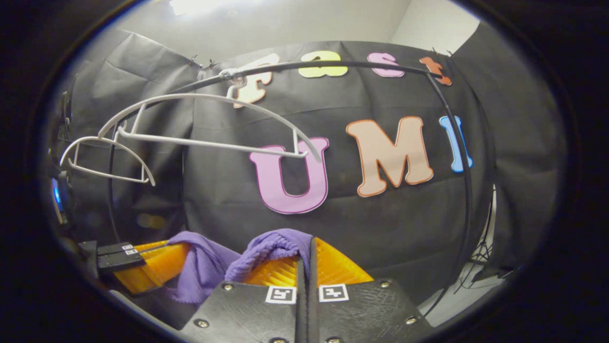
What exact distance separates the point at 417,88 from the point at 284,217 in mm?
889

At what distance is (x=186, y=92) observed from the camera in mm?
262

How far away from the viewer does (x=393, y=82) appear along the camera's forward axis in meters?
0.625

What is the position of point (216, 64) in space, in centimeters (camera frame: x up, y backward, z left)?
(76.0, -77.3, 55.5)

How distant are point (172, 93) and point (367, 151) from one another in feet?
1.976

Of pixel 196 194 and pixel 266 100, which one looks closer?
pixel 196 194

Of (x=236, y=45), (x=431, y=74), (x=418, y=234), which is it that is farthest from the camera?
(x=236, y=45)

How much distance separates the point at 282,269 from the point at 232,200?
549 millimetres

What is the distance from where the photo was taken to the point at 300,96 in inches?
25.20

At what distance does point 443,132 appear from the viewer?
1.812 feet

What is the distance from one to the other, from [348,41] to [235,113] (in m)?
0.856

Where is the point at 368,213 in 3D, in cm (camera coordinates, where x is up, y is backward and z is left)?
(-16.6, -55.1, -22.3)

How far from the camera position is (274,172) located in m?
0.611

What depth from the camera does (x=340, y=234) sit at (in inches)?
21.62

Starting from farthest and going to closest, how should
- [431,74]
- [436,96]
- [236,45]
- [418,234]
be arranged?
[236,45]
[436,96]
[418,234]
[431,74]

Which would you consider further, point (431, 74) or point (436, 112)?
point (436, 112)

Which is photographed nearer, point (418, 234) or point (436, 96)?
point (418, 234)

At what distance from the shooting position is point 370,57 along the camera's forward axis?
68.3 centimetres

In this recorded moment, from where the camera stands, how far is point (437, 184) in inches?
20.76

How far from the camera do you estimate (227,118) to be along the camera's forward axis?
26.30 inches

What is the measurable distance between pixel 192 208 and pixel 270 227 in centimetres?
32.9

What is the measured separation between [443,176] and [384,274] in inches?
19.72

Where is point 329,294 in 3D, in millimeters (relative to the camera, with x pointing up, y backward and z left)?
(-64, -59, -11)
